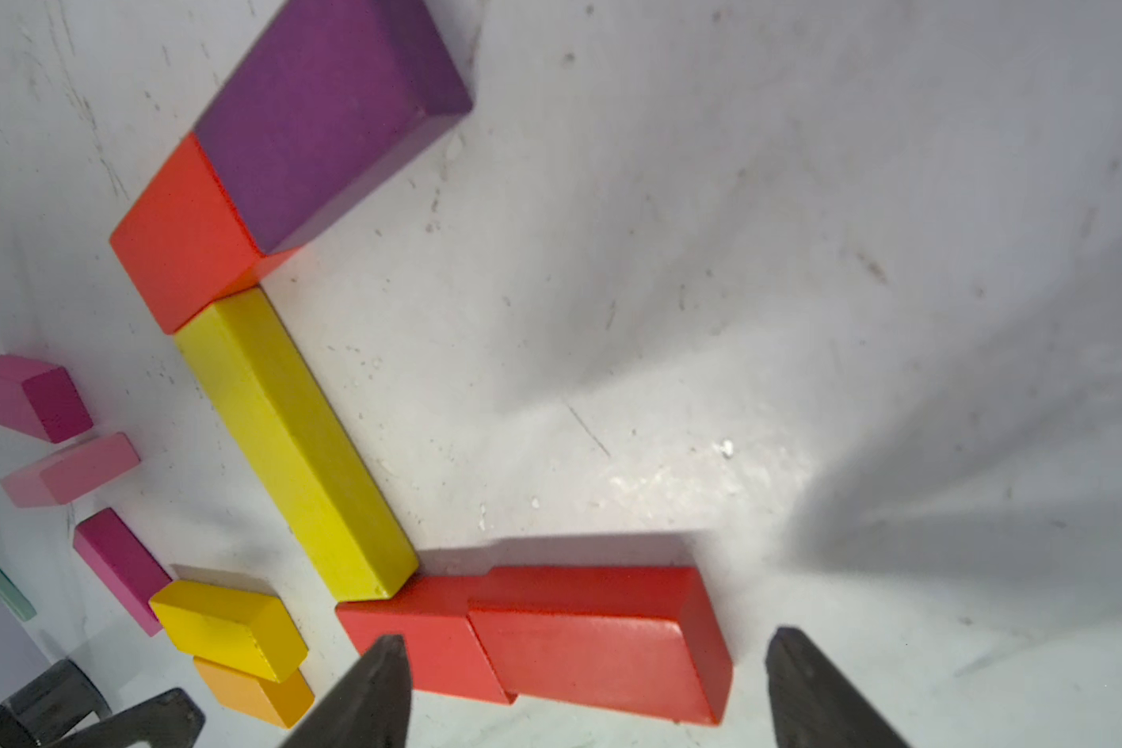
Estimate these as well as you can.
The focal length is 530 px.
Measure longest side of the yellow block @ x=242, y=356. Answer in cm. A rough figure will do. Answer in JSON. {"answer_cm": 9}
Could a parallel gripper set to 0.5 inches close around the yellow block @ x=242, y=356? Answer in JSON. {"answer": false}
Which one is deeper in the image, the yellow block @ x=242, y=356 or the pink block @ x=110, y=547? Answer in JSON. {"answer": "pink block"}
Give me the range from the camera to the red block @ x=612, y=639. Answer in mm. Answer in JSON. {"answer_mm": 118}
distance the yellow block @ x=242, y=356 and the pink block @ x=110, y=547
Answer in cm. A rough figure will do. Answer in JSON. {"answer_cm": 21}
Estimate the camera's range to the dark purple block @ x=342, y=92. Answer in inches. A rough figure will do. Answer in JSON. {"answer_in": 4}
